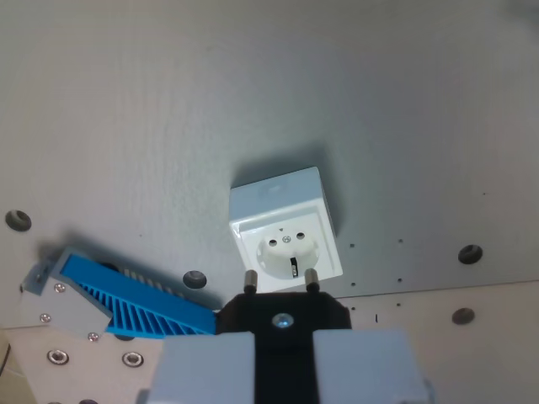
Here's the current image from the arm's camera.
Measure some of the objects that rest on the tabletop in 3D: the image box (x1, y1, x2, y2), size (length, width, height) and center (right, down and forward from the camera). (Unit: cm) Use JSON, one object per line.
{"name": "white power socket", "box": [229, 167, 343, 292], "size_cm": [6.2, 6.0, 4.8], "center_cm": [1.1, 1.8, 33.8]}

